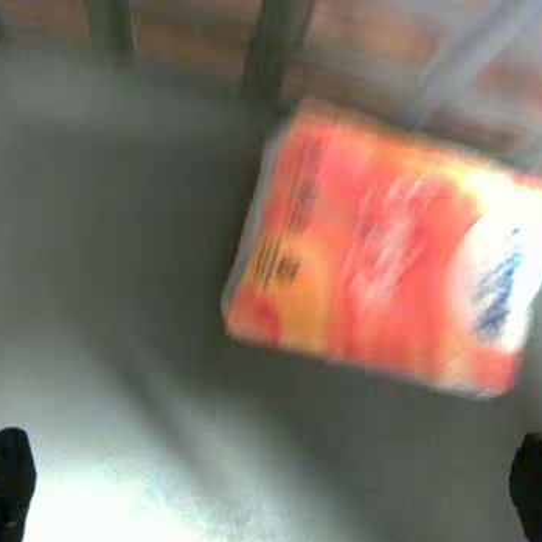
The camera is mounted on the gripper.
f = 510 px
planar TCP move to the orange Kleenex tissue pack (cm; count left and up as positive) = [-3, 3]
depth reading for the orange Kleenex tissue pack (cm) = 12
